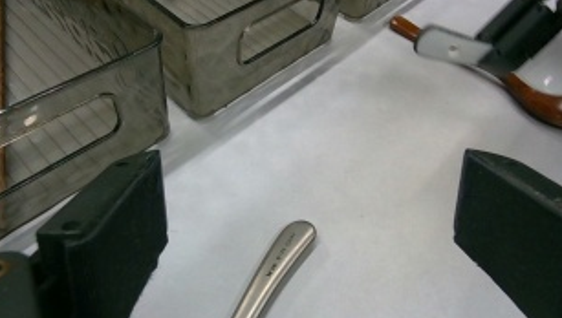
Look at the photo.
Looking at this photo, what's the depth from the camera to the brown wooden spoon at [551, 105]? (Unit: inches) ~11.7 in
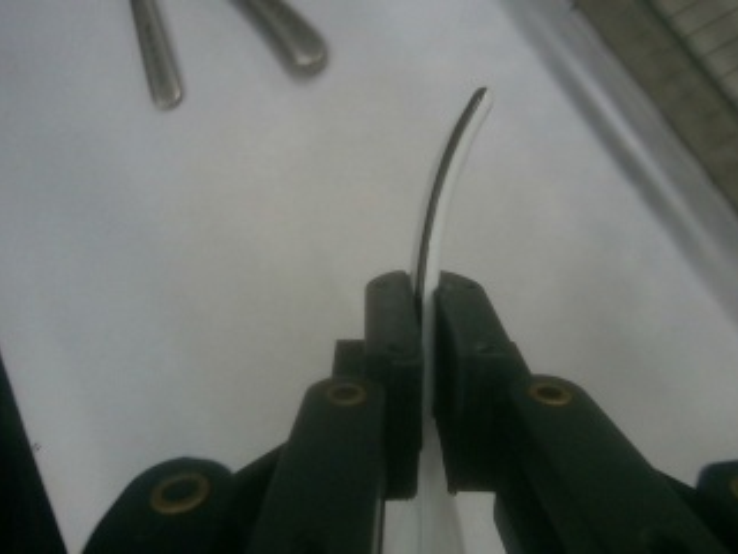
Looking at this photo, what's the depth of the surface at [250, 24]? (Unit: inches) ~8.3 in
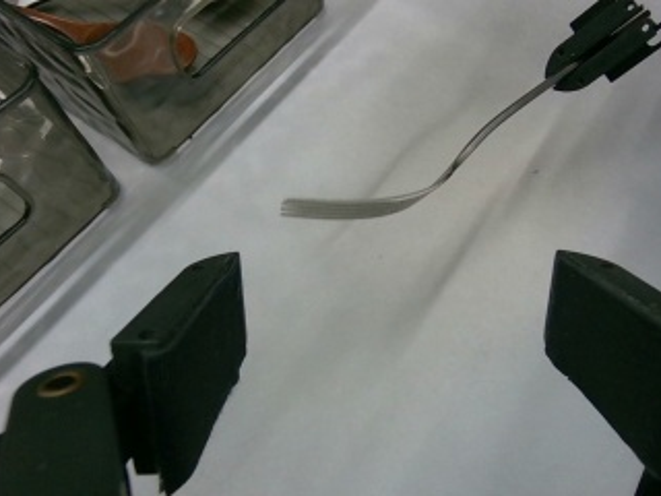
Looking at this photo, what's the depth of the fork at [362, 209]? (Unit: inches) ~8.8 in
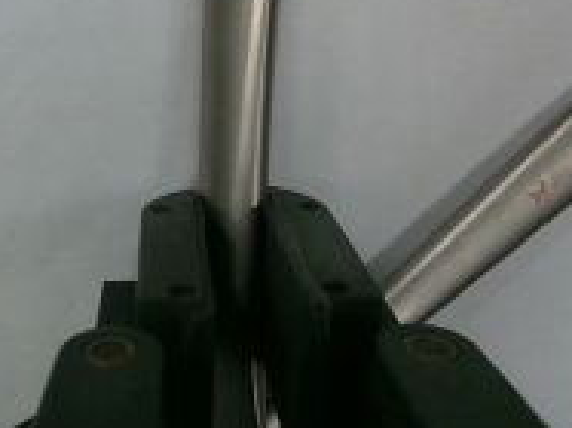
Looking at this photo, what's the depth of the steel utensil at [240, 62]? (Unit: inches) ~3.8 in
